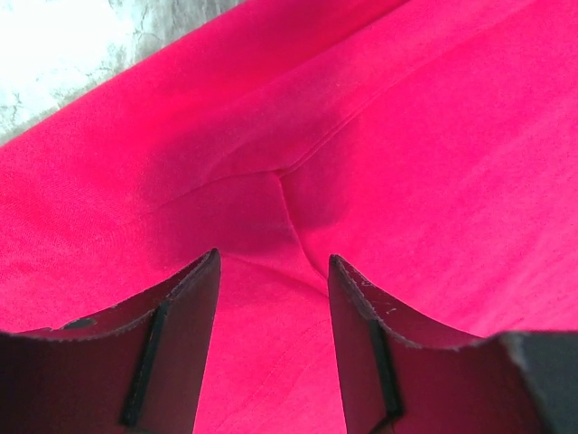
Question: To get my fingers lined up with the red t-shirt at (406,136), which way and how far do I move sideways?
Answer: right by 6.1 cm

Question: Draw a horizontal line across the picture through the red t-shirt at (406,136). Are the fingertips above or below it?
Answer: below

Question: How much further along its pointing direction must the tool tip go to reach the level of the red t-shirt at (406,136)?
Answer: 5.5 cm

